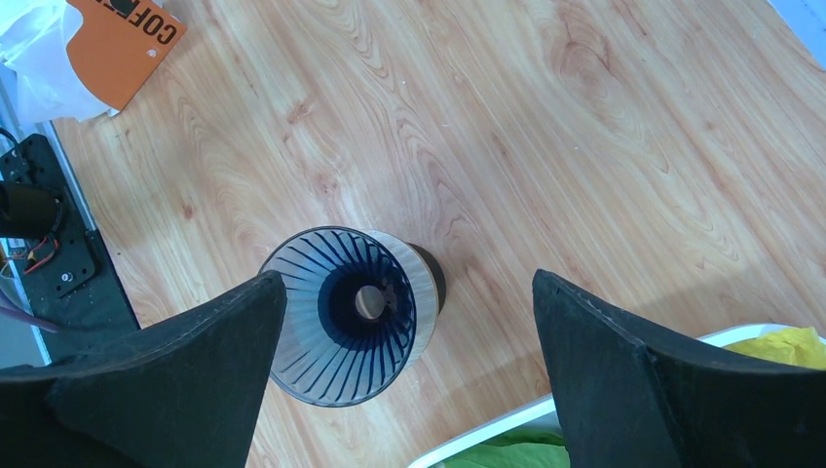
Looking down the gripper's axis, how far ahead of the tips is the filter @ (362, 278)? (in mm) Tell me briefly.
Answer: Roughly 76 millimetres ahead of the tips.
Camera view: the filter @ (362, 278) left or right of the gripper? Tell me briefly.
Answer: Left, judging by the image.
